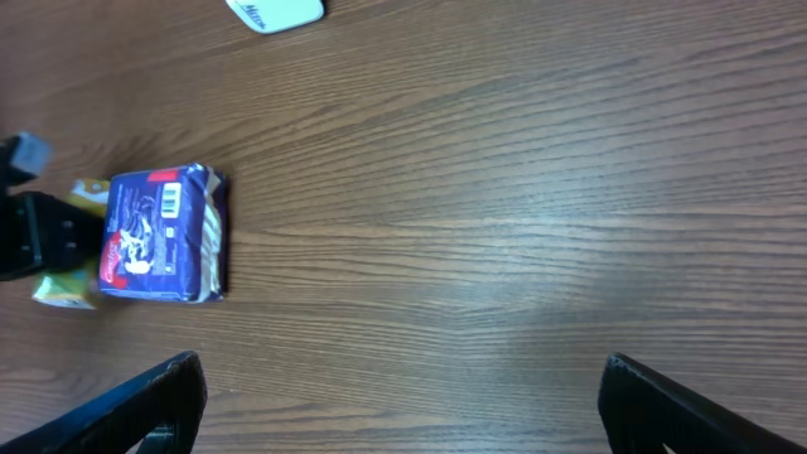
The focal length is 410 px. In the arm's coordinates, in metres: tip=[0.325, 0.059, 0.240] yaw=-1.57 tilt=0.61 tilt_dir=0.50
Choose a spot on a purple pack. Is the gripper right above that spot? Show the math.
Purple pack: at (164, 257)
Where the gripper would land: (500, 298)
Error right in the image ≈ -0.305 m
Error up in the image ≈ 0.031 m
Image right, in the arm's axes = (cos(yaw), sin(yaw)) = (cos(-1.57), sin(-1.57)) = (0.001, -1.000)
Image up, in the arm's axes = (-sin(yaw), cos(yaw)) = (1.000, 0.001)
Move = error right × image right + error up × image up = -0.305 × (0.001, -1.000) + 0.031 × (1.000, 0.001) = (0.031, 0.305) m
Target = tip + move = (0.325, 0.059) + (0.031, 0.305) = (0.356, 0.364) m
Distance to move = √(0.031² + 0.305²) = 0.307 m
Lined up (within 0.02 m)? 0.307 ≥ 0.02, so no
